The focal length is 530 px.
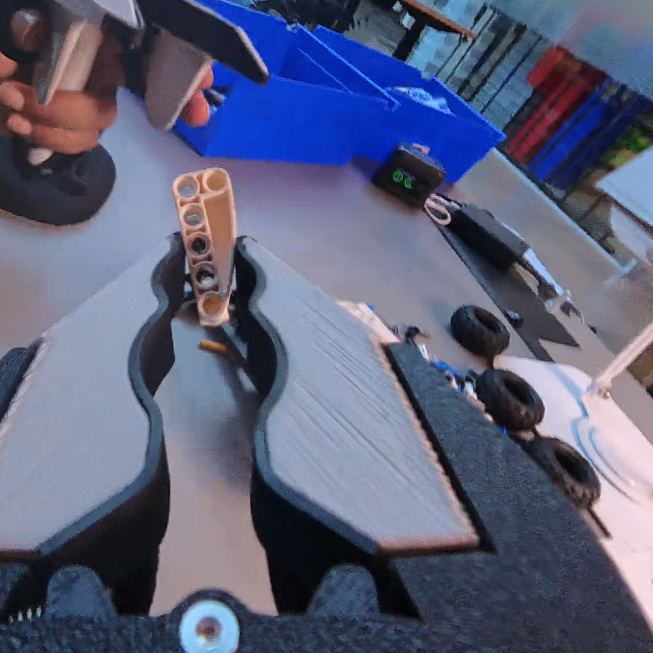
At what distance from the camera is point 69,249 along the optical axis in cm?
33.1

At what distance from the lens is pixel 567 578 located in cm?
7.0

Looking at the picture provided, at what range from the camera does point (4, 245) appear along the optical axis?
300 millimetres

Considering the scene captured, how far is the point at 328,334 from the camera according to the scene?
101 millimetres

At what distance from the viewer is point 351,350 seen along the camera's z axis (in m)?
0.10

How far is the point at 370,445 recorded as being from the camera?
81mm

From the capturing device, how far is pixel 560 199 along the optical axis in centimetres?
494.2

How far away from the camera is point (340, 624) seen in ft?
0.18
